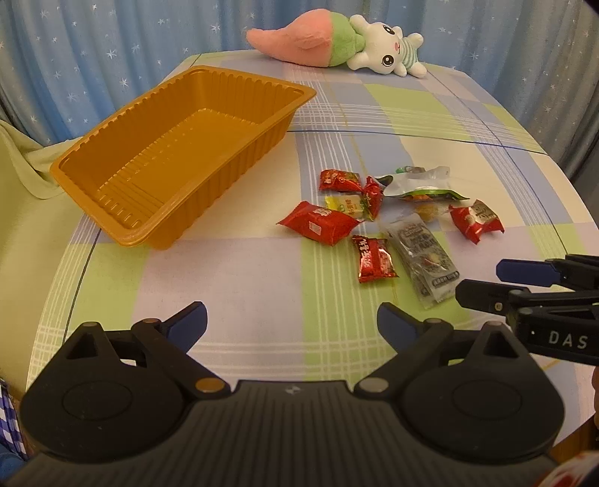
If the camera can't move and both are equally far away, which of the small red candy packet at 325,225 or the orange plastic tray at 157,163 would need a more telephoto setting to fill the picture?
the small red candy packet

Which way should the gripper drift, right or left, to steer clear of the orange plastic tray at 157,163?
right

